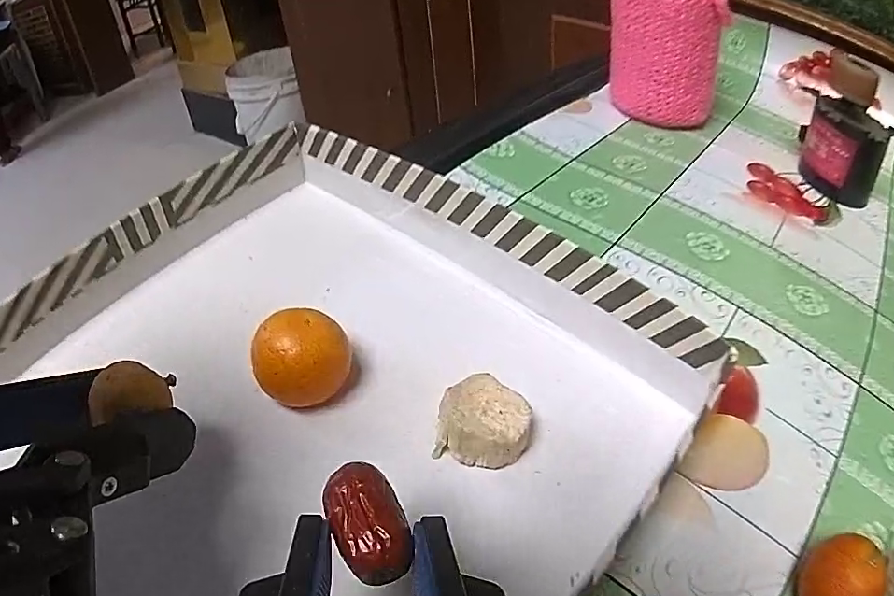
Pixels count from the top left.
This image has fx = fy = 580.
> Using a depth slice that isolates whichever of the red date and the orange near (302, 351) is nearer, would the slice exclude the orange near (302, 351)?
Yes
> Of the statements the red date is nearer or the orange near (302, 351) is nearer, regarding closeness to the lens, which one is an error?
The orange is nearer
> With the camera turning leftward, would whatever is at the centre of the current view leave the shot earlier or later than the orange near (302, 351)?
Earlier
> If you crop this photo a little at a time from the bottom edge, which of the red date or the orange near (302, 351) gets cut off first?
The red date
